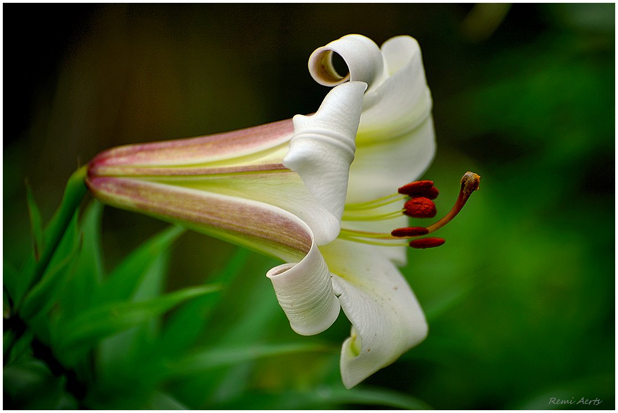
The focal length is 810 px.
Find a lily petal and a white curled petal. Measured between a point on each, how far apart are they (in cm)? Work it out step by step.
Lily petal: pixel (210, 215), depth ≈ 31.2 cm
White curled petal: pixel (272, 195), depth ≈ 30.7 cm
Gap across the image ≈ 2.5 cm
Depth gap = 31.2 − 30.7 = 0.5 cm
Distance = √(gap across the image² + depth gap²) = √(2.5² + 0.5²) = 2.5 cm
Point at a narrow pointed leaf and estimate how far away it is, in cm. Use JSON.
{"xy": [238, 355], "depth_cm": 37.5}
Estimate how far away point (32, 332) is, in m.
0.332
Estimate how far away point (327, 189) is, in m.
0.278
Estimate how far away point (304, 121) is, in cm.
28.5
